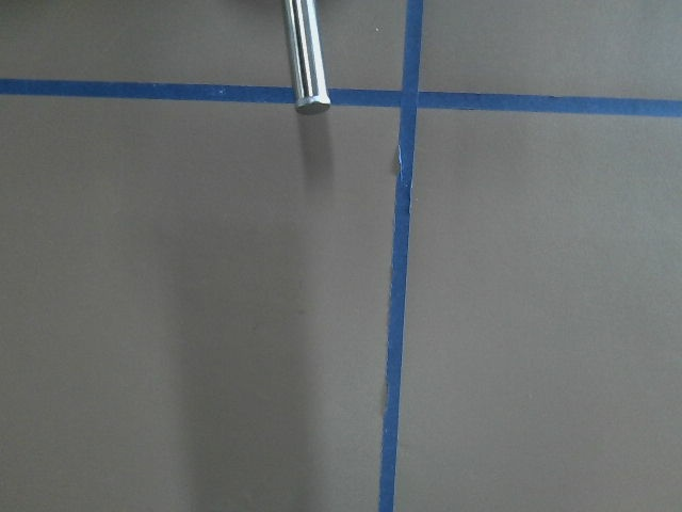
the spot at pixel column 519, row 356 distance to camera: 320 millimeters
the spot at pixel column 319, row 164 depth estimate: 314 millimeters
the spot at pixel column 140, row 346 z distance from camera: 331 millimeters
lens-to-spot at pixel column 151, row 352 distance: 331 millimeters
the spot at pixel column 190, row 174 depth value: 318 millimeters
